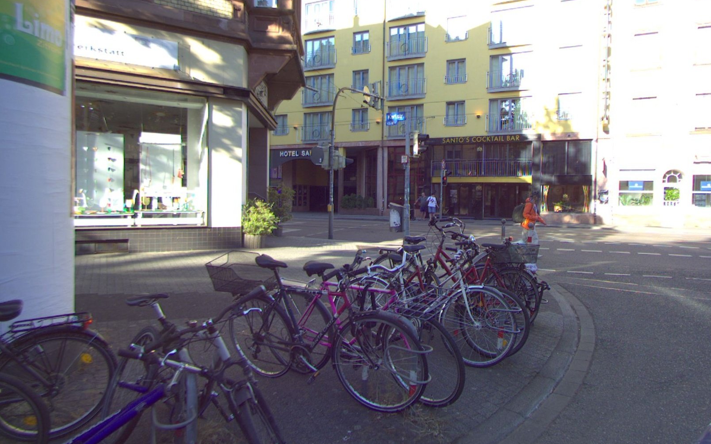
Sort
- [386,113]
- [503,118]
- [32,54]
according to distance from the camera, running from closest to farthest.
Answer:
[32,54], [386,113], [503,118]

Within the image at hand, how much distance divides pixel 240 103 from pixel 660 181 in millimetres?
24362

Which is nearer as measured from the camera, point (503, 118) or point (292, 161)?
point (503, 118)

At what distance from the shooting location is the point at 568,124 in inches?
1018

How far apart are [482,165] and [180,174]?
854 inches

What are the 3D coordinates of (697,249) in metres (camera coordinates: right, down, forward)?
(9.52, 0.72, 12.01)

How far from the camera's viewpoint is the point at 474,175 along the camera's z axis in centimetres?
2798

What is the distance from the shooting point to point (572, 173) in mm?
25993

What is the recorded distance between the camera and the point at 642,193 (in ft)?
96.1

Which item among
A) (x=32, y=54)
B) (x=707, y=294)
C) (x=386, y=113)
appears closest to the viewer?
(x=32, y=54)

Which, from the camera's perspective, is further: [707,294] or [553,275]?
[553,275]

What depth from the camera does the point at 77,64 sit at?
3628 millimetres

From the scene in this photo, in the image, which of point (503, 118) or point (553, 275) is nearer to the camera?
point (553, 275)

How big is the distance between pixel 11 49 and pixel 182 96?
778 cm

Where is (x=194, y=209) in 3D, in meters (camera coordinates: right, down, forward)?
(-3.46, -0.28, 9.60)

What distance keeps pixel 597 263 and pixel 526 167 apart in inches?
744

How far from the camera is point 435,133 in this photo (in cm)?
2941

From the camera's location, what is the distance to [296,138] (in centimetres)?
3426

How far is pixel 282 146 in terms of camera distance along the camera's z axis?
1377 inches

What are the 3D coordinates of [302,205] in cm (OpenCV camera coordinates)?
(-476, -149, 3985)

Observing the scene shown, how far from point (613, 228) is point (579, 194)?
9.18 meters

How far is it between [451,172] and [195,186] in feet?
70.1

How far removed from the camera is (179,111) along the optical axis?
39.7 feet
